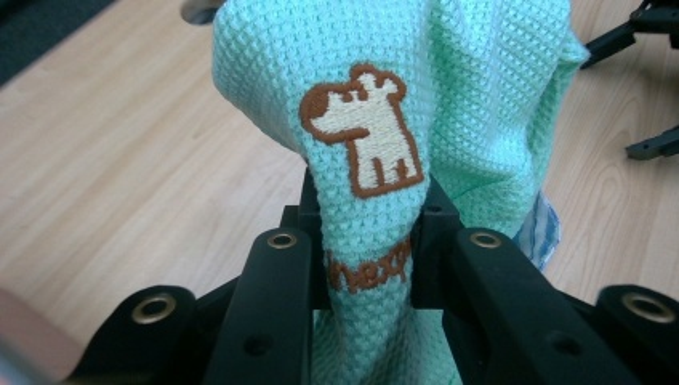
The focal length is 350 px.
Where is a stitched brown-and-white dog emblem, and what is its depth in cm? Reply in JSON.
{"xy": [349, 111], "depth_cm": 7.3}
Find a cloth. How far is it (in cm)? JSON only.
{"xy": [402, 89], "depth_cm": 7.6}
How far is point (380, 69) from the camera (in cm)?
7.5
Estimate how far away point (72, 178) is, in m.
0.264
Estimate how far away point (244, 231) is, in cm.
24.8
